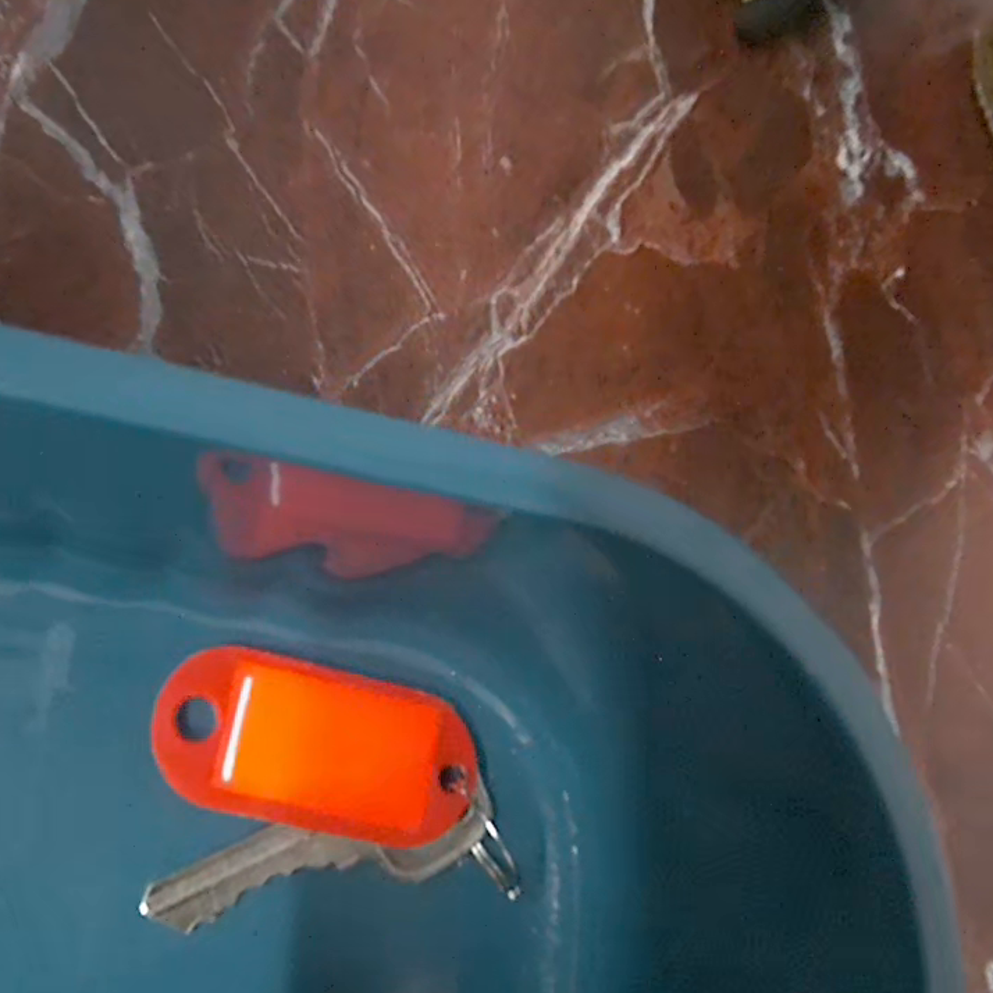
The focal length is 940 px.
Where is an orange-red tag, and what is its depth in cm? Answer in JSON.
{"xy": [285, 741], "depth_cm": 13.8}
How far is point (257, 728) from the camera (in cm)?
13.7
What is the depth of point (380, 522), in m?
0.098
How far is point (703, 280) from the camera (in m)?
0.175
